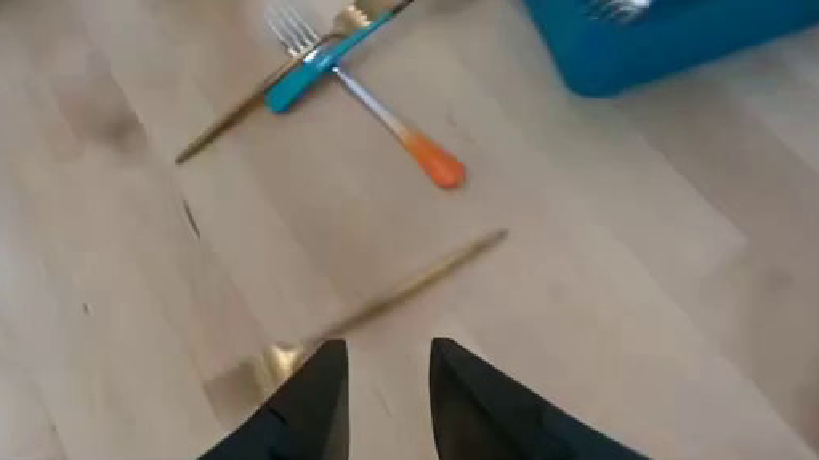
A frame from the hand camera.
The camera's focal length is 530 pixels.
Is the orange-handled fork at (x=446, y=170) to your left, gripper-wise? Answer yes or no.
No

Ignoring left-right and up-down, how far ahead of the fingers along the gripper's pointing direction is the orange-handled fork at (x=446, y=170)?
0.210 m from the fingertips.

